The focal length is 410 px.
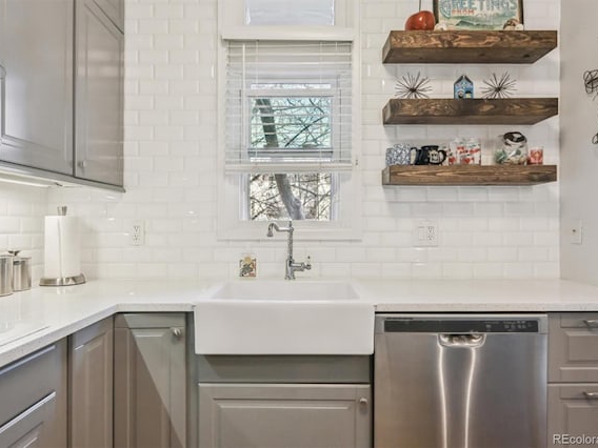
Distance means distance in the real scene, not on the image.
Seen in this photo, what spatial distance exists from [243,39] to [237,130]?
484 millimetres

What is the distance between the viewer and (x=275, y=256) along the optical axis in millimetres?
2219

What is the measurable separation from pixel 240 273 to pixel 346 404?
0.89m

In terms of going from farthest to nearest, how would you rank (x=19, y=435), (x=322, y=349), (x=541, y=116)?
(x=541, y=116) → (x=322, y=349) → (x=19, y=435)

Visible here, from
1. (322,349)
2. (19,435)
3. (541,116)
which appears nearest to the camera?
(19,435)

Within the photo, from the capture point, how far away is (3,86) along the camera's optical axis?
1.25m

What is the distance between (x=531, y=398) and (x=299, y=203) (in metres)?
1.37

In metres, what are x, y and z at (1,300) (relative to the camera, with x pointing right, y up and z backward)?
(-1.17, -0.30, -1.57)

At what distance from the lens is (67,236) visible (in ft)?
6.32

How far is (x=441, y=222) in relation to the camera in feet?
7.39

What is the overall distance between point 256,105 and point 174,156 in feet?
1.71

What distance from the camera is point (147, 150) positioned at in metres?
2.19

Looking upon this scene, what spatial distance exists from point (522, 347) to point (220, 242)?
146 centimetres

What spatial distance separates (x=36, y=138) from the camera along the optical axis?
1417 mm

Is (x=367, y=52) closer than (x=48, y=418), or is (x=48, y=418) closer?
(x=48, y=418)

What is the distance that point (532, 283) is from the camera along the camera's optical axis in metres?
2.10

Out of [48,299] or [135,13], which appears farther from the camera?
[135,13]

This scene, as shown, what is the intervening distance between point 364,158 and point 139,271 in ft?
4.46

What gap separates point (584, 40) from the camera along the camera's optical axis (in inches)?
81.6

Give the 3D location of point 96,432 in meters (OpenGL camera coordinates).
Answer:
(-0.69, -0.72, -1.39)

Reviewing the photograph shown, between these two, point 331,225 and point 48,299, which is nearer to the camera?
point 48,299

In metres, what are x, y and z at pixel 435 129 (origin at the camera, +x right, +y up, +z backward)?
(0.73, 0.51, -2.25)

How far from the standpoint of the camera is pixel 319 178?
230 cm
